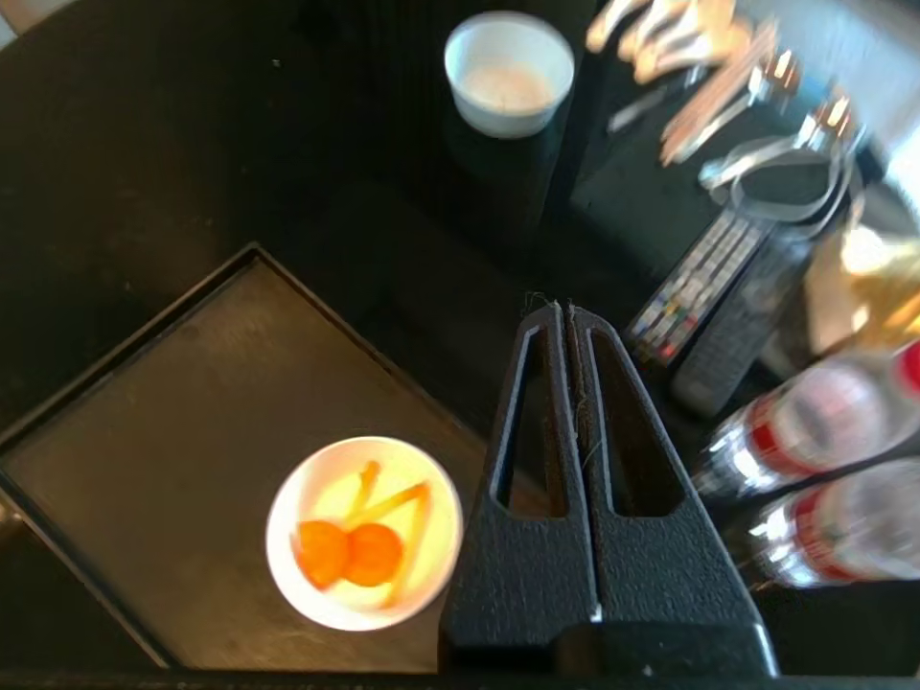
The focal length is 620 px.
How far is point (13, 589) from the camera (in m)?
0.400
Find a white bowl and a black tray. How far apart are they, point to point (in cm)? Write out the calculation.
White bowl: pixel (315, 494), depth ≈ 44.1 cm
Black tray: pixel (141, 468), depth ≈ 44.2 cm
Offset in the image plane ≈ 12.8 cm
Depth offset = 44.2 - 44.1 = 0.1 cm
Straight-line distance = √(offset in the image plane² + depth offset²) = √(12.8² + 0.1²) = 12.8 cm
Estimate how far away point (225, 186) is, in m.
0.555
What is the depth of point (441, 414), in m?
0.490
